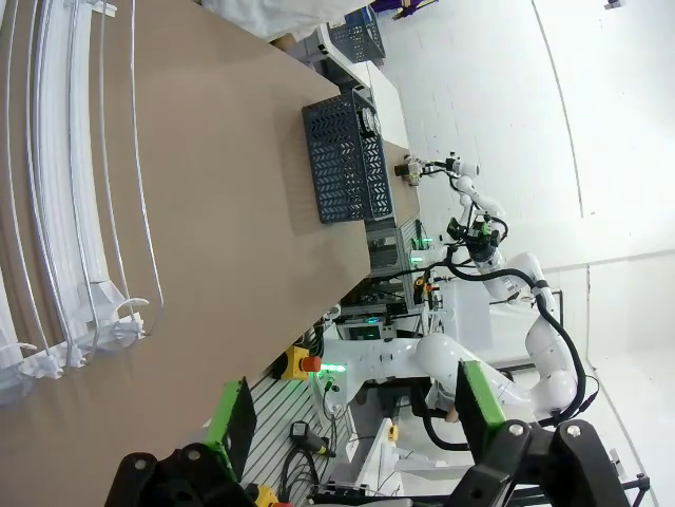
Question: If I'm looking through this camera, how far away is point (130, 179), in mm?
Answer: 365 mm

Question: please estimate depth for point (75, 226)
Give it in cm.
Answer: 29.0 cm

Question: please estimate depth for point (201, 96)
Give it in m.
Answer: 0.487 m

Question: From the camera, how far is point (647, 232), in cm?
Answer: 334.6 cm

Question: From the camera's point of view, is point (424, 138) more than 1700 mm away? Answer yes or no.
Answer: yes

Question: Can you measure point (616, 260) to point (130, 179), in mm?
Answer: 4554 mm

